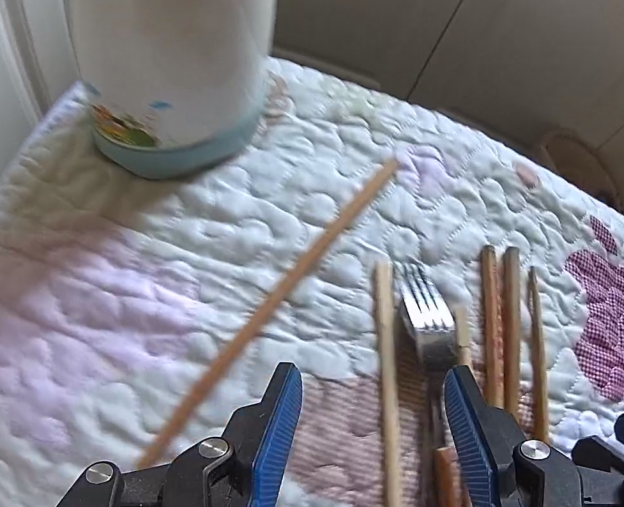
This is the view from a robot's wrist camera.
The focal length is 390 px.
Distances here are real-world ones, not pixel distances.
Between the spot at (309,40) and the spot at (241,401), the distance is 82.5 centimetres.
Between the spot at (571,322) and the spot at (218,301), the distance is 20.7 centimetres.
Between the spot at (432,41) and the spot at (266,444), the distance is 81.3 centimetres.
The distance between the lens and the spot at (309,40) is 78.6 centimetres.
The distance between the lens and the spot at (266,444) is 8.2 centimetres.
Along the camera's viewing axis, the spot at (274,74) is 24.7 centimetres out.
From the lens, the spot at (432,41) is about 69.3 centimetres away.
